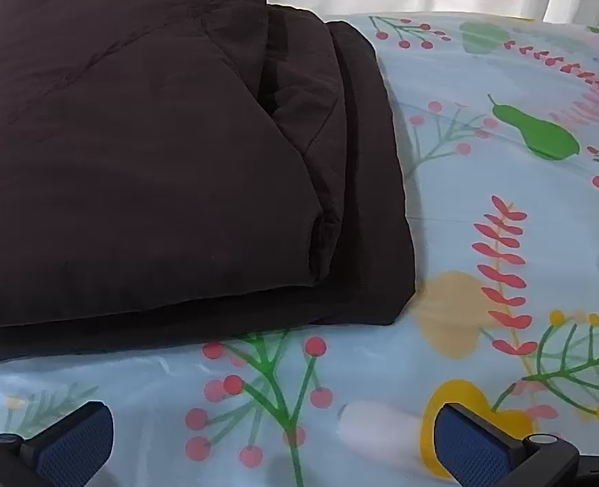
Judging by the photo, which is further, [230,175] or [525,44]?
[525,44]

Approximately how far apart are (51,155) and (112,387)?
12.3 cm

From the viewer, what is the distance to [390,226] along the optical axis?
272 mm

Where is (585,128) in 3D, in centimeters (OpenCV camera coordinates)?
(25.1, -10.4, 39.3)

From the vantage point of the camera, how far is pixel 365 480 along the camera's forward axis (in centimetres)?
22.2

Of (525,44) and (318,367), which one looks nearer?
(318,367)

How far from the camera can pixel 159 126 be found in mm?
232

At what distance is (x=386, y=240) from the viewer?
26.8cm

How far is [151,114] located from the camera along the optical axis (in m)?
0.236

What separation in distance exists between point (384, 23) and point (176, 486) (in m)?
0.487

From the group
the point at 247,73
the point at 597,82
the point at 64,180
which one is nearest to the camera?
the point at 64,180

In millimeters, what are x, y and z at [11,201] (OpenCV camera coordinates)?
(-130, -21, 207)

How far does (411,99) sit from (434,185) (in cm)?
10.4

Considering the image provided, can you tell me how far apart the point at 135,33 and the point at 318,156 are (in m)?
0.131

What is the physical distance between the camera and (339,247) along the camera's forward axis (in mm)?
254

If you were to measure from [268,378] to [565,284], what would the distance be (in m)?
0.195

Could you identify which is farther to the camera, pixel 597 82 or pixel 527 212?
pixel 597 82

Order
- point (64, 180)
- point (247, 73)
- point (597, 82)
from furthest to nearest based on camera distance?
point (597, 82)
point (247, 73)
point (64, 180)

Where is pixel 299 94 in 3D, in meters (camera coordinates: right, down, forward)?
(0.001, -0.086, 0.289)

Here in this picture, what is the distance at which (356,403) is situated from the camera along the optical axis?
9.75 inches

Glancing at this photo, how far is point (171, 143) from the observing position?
0.227 m

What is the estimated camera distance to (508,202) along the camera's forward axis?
34.1cm
